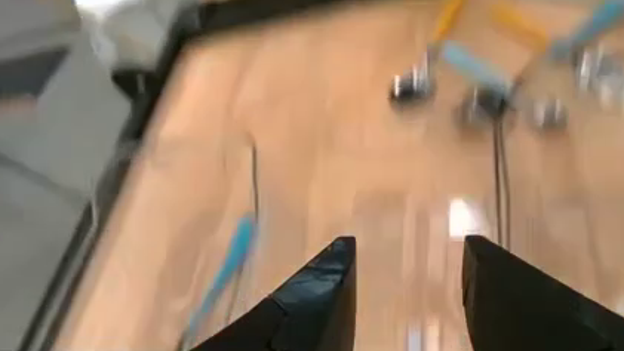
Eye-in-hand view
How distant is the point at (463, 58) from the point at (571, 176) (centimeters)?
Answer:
Roughly 17.4 centimeters
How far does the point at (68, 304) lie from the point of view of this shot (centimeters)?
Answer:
Roughly 51.9 centimeters
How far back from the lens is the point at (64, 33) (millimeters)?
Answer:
Roughly 3295 millimeters
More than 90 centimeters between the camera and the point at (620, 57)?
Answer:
No
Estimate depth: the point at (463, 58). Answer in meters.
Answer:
Roughly 0.474 meters
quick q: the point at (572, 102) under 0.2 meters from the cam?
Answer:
No
